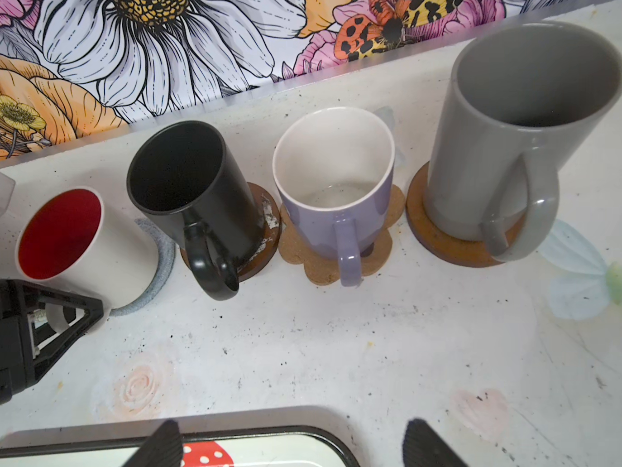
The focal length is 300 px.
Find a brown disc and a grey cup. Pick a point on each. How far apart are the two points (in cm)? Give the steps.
Brown disc: at (465, 253), depth: about 25.5 cm
Grey cup: at (537, 83), depth: about 19.6 cm
Difference in the image plane: about 10.2 cm
Depth difference = 25.5 - 19.6 = 5.9 cm
Straight-line distance = sqrt(difference in the image plane^2 + depth difference^2) = sqrt(10.2^2 + 5.9^2) = 11.8 cm
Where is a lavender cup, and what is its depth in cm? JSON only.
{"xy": [335, 149], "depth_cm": 25.8}
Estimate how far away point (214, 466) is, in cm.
23.7
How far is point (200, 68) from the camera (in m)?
0.405
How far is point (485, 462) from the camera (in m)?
0.206
